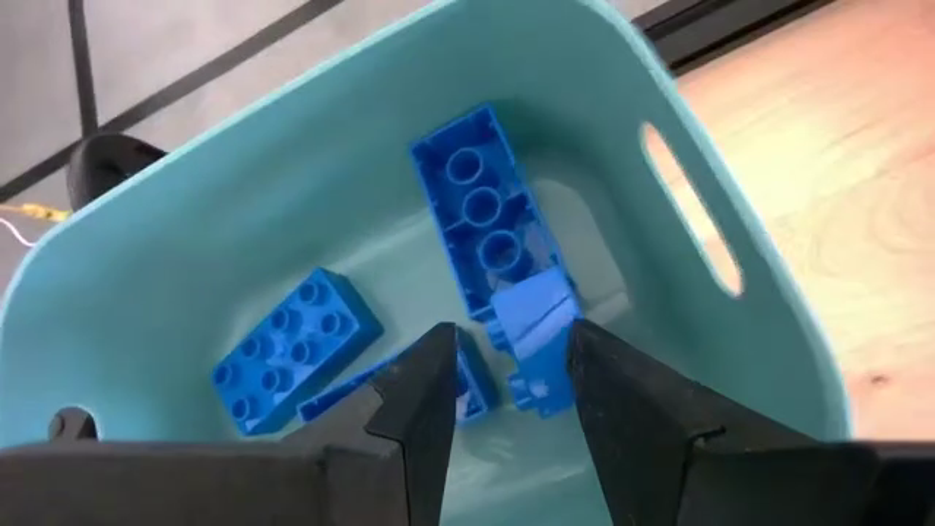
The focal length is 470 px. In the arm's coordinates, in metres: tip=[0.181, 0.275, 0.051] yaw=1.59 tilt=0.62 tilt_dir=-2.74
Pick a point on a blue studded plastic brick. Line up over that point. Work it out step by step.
Blue studded plastic brick: at (303, 344)
Going straight down, the gripper lands at: (515, 349)
Gap right in the picture ≈ -0.084 m
Gap up in the picture ≈ 0.005 m
Picture right, in the arm's axes = (cos(yaw), sin(yaw)) = (cos(1.59), sin(1.59)) = (-0.019, 1.000)
Picture up, in the arm's axes = (-sin(yaw), cos(yaw)) = (-1.000, -0.019)
Move = gap right * picture right + gap up * picture up = -0.084 * (-0.019, 1.000) + 0.005 * (-1.000, -0.019) = (-0.003, -0.084) m
Target = tip + move = (0.181, 0.275) + (-0.003, -0.084) = (0.178, 0.191) m
Length of the move = sqrt((-0.003)^2 + (-0.084)^2) = 0.084 m
Lined up already (within 0.02 m)? 0.084 >= 0.02, so no
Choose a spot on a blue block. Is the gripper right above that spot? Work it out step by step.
Blue block: at (498, 241)
Going straight down, the gripper lands at: (515, 349)
Gap right in the picture ≈ -0.007 m
Gap up in the picture ≈ 0.030 m
Picture right, in the arm's axes = (cos(yaw), sin(yaw)) = (cos(1.59), sin(1.59)) = (-0.019, 1.000)
Picture up, in the arm's axes = (-sin(yaw), cos(yaw)) = (-1.000, -0.019)
Move = gap right * picture right + gap up * picture up = -0.007 * (-0.019, 1.000) + 0.030 * (-1.000, -0.019) = (-0.030, -0.008) m
Target = tip + move = (0.181, 0.275) + (-0.030, -0.008) = (0.151, 0.267) m
Length of the move = sqrt((-0.030)^2 + (-0.008)^2) = 0.031 m
Lined up (within 0.02 m)? 0.031 >= 0.02, so no
